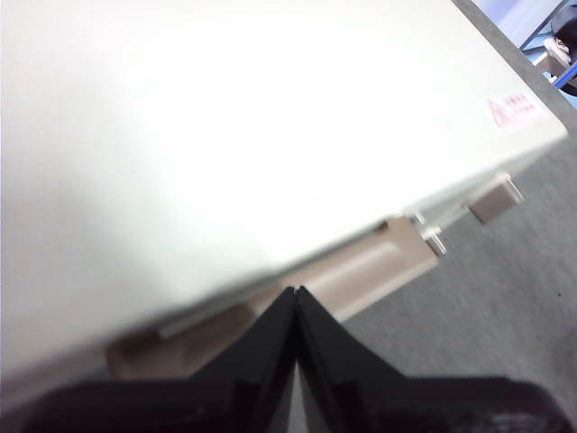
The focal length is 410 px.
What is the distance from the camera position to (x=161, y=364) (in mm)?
132

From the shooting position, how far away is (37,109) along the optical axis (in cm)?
15.0

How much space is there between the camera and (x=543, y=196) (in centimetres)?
56.8

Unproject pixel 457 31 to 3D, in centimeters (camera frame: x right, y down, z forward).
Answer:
(10.8, -12.4, 27.4)

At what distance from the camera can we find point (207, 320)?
145 mm

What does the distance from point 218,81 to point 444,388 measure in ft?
0.534

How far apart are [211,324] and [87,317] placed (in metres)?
0.040

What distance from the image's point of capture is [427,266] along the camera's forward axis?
7.41 inches

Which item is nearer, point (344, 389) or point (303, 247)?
point (344, 389)

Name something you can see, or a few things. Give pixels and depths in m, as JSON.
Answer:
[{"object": "beige handle", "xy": [360, 271], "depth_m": 0.173}]

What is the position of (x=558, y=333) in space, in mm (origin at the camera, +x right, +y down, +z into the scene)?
(290, 128, 453)

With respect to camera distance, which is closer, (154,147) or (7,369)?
(7,369)

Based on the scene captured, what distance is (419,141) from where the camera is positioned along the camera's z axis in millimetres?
208

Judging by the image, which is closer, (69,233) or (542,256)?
(69,233)

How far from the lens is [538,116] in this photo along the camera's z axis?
0.837ft

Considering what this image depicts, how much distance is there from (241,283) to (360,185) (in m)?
0.070

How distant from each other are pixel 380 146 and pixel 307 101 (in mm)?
41

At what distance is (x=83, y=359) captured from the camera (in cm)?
13.3
